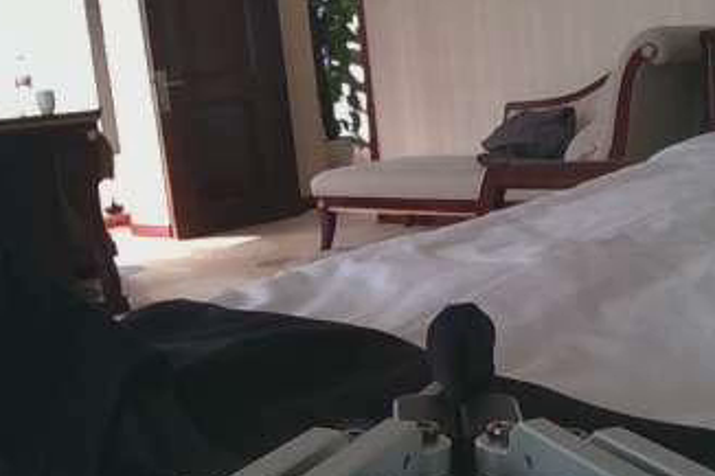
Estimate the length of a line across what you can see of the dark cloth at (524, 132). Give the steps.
Real size ≈ 36.0 cm
Opposite edges: (492, 132), (573, 132)
Apparent size = 573 − 492 = 81 px
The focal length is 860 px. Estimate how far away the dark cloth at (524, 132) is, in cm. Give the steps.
Depth = focal length × real size ÷ apparent size = 860 × 36.0 ÷ 81 = 382.2 cm
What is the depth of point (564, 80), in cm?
412.9
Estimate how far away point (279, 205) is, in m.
5.552
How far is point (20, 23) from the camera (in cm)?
541.2
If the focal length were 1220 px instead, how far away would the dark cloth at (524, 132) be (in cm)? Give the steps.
Depth = focal length × real size ÷ apparent size = 1220 × 36.0 ÷ 81 = 542.2 cm
